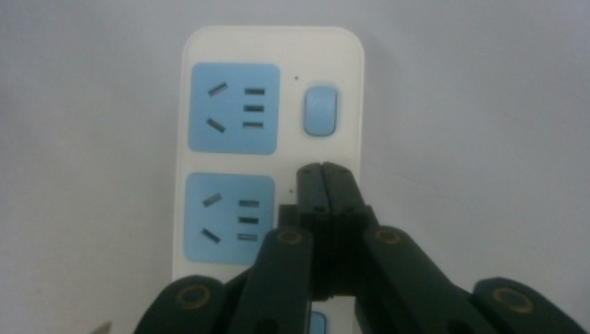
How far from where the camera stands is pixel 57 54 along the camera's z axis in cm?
15.1

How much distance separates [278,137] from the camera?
112mm

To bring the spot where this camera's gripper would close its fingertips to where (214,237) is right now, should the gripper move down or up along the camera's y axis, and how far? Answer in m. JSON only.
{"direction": "down", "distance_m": 0.018}

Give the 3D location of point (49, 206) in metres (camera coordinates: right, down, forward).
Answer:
(-0.123, 0.020, 0.151)

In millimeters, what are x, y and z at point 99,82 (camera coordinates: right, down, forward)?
(-96, -42, 149)

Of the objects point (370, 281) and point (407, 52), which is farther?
point (407, 52)

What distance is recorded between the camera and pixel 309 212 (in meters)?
0.07

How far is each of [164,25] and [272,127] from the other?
8.4 cm

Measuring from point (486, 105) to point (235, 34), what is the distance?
0.367 ft

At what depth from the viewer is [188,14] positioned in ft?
0.47

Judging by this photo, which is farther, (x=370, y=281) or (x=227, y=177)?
(x=227, y=177)

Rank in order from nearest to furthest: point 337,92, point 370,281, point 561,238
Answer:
point 370,281 → point 337,92 → point 561,238

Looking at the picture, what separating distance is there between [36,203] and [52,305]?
0.05 m

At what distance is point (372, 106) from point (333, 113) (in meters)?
0.04

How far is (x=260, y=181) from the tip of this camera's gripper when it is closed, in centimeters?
2.1

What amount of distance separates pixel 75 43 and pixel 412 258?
179 mm

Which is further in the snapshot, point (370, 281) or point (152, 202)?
point (152, 202)

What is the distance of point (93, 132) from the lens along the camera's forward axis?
0.15 m

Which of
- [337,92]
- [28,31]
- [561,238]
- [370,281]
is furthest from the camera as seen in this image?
[28,31]

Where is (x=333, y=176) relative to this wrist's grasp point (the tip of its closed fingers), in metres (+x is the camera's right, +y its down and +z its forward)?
(0.002, -0.006, -0.025)

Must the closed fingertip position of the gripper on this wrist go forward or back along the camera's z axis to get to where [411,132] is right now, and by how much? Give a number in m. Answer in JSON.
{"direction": "forward", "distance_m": 0.024}

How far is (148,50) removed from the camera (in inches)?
5.77

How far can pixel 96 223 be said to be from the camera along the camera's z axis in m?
0.15

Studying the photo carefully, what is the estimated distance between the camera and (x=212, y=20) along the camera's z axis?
0.14m

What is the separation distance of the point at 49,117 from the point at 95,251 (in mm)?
71

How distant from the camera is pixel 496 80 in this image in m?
0.13

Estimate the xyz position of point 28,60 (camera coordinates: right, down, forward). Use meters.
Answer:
(-0.134, -0.054, 0.152)
